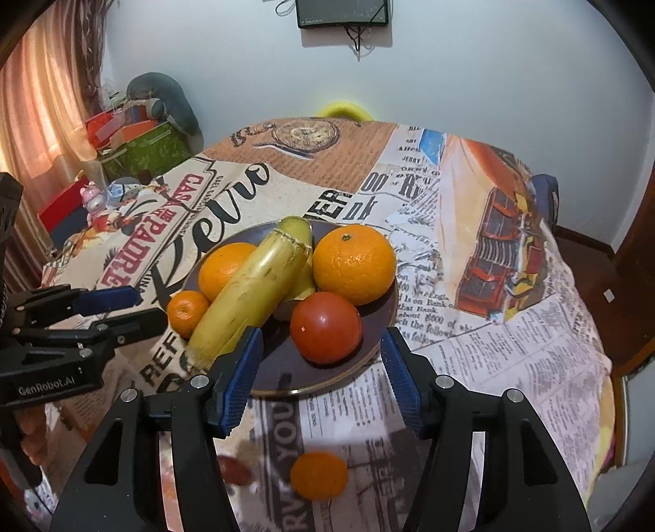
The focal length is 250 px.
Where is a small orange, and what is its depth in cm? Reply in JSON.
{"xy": [353, 257], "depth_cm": 17.8}
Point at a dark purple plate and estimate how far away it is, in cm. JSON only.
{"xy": [285, 374], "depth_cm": 16.5}
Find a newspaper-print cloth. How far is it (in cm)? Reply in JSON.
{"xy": [490, 303], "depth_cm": 19.7}
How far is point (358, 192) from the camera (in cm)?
34.4
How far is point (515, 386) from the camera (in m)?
0.138
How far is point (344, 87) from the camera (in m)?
0.956
